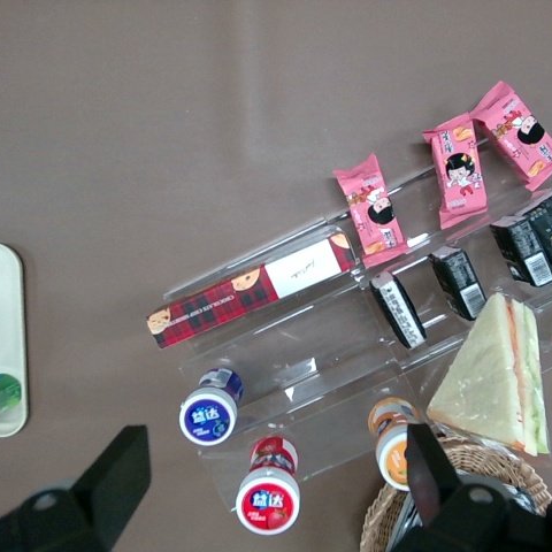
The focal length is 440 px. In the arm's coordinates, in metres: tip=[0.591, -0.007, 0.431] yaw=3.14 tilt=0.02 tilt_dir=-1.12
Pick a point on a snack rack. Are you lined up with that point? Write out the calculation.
Snack rack: pixel (319, 355)
Spot straight below the gripper: (307, 281)
Gap right in the picture ≈ 0.013 m
Gap up in the picture ≈ -0.098 m
Picture right, in the arm's axes = (cos(yaw), sin(yaw)) = (cos(3.14), sin(3.14)) = (-1.000, 0.002)
Picture up, in the arm's axes = (-sin(yaw), cos(yaw)) = (-0.002, -1.000)
Move = gap right × picture right + gap up × picture up = 0.013 × (-1.000, 0.002) + (-0.098) × (-0.002, -1.000) = (-0.013, 0.098) m
Goal = tip + move = (0.591, -0.007) + (-0.013, 0.098) = (0.578, 0.091) m
Distance to move = √((-0.013)² + 0.098²) = 0.099 m
Lined up (within 0.02 m)? 0.099 ≥ 0.02, so no
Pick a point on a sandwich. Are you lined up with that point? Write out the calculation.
Sandwich: pixel (487, 397)
Spot straight below the gripper: (307, 281)
Gap right in the picture ≈ 0.159 m
Gap up in the picture ≈ -0.080 m
Picture right, in the arm's axes = (cos(yaw), sin(yaw)) = (cos(3.14), sin(3.14)) = (-1.000, 0.002)
Picture up, in the arm's axes = (-sin(yaw), cos(yaw)) = (-0.002, -1.000)
Move = gap right × picture right + gap up × picture up = 0.159 × (-1.000, 0.002) + (-0.080) × (-0.002, -1.000) = (-0.159, 0.080) m
Goal = tip + move = (0.591, -0.007) + (-0.159, 0.080) = (0.432, 0.073) m
Distance to move = √((-0.159)² + 0.080²) = 0.178 m
Lined up (within 0.02 m)? 0.178 ≥ 0.02, so no
